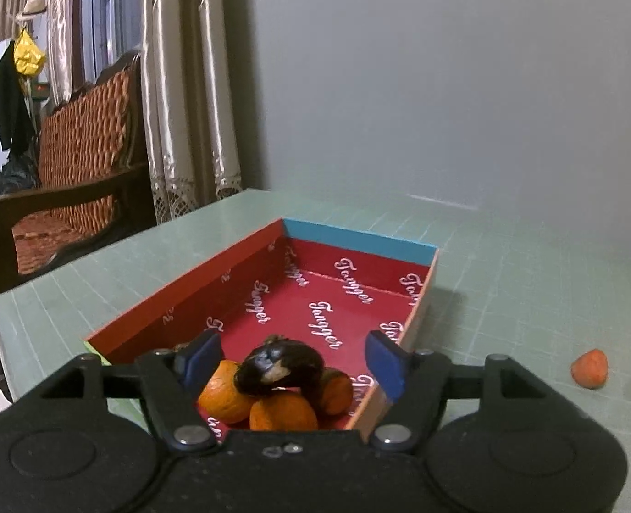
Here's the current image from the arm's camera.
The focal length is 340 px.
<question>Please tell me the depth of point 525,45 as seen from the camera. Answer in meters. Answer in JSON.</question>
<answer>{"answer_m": 0.34}</answer>
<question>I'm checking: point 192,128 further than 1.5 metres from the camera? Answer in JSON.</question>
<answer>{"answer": false}</answer>
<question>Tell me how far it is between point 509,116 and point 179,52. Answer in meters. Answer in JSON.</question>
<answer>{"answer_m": 0.63}</answer>
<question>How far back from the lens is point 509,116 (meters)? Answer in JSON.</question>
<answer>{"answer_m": 0.41}</answer>
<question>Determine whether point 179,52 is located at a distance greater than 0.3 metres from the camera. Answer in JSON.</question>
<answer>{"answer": true}</answer>
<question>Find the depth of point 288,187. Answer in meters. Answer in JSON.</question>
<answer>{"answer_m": 0.71}</answer>
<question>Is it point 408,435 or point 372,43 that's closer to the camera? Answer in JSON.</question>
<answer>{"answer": "point 408,435"}</answer>
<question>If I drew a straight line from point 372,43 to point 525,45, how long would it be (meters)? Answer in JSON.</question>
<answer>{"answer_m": 0.25}</answer>
